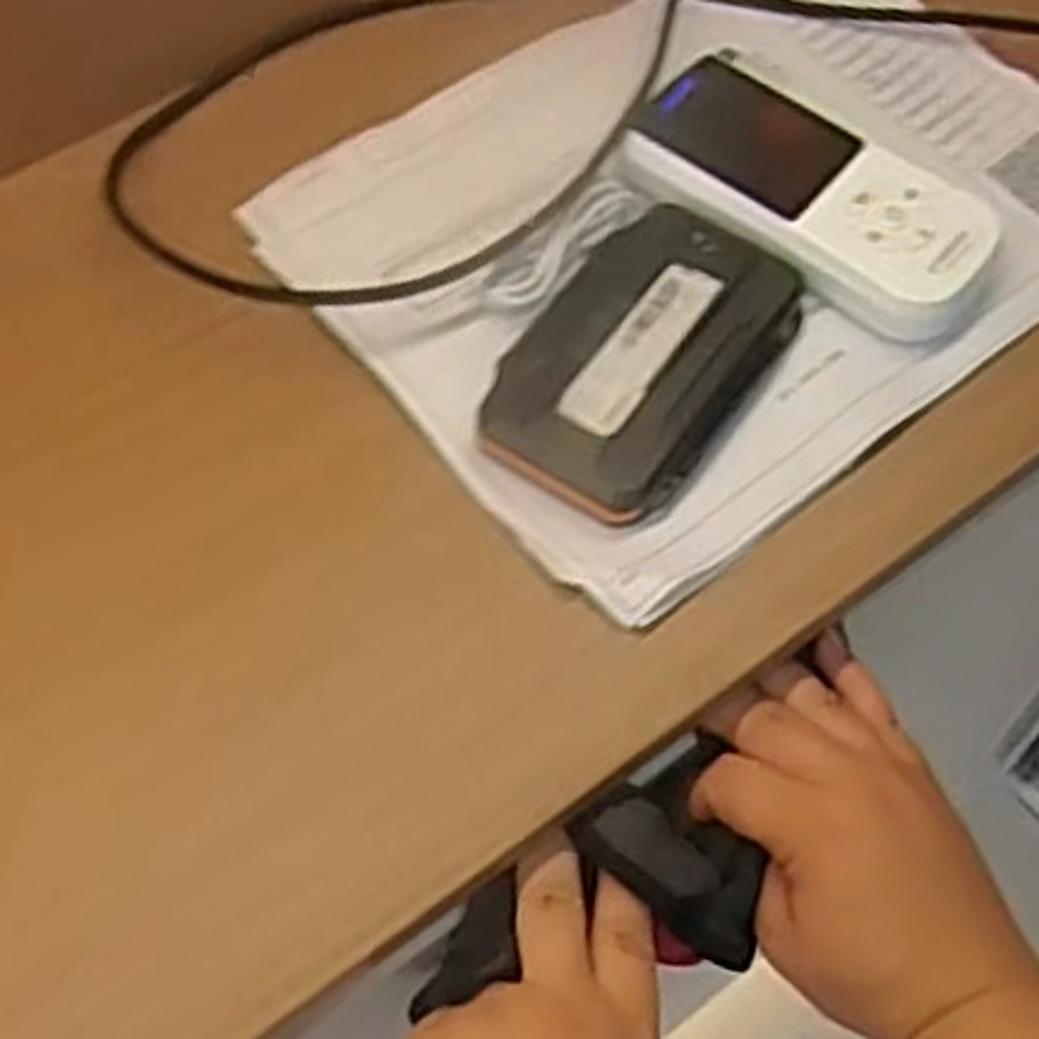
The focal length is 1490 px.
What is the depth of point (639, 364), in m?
0.519
